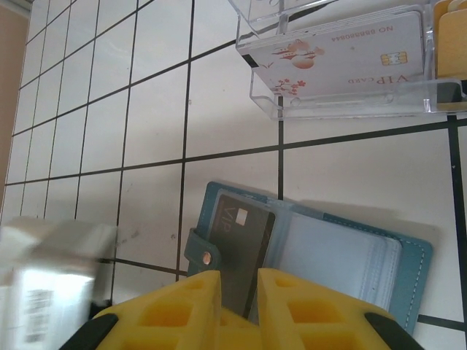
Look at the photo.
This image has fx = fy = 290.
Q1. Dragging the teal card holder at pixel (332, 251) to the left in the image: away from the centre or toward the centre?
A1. toward the centre

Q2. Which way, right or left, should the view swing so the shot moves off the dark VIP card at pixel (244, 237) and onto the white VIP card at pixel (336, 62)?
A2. right

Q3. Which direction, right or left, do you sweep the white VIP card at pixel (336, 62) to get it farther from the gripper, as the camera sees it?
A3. right

